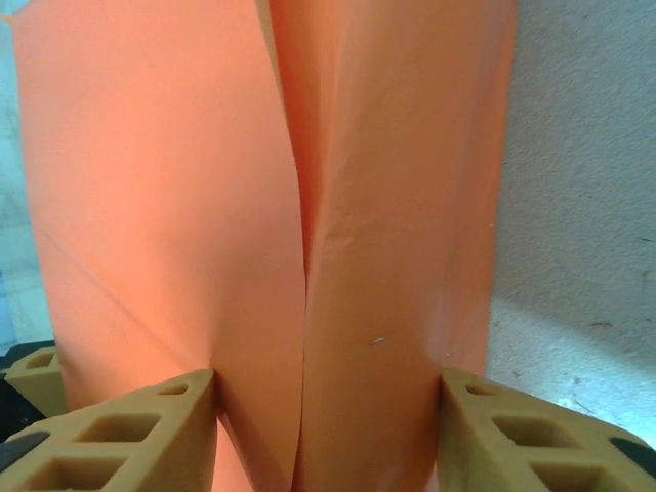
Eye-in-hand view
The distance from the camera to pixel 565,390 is 107 mm.
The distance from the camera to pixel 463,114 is 75 mm.
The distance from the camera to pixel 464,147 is 79 mm.
